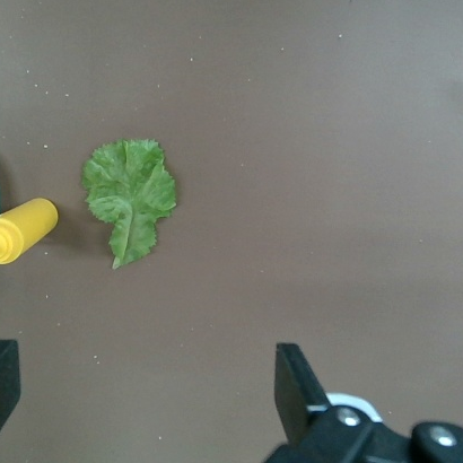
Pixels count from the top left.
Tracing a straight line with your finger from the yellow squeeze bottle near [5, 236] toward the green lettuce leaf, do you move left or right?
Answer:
right
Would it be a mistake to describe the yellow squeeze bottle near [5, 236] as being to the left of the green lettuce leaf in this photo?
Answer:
no
